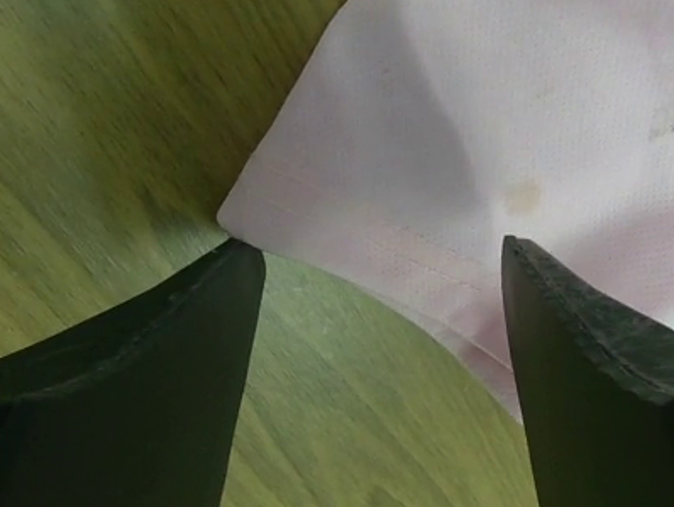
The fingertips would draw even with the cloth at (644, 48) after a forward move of 4cm.
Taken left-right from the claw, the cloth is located 6cm to the right.
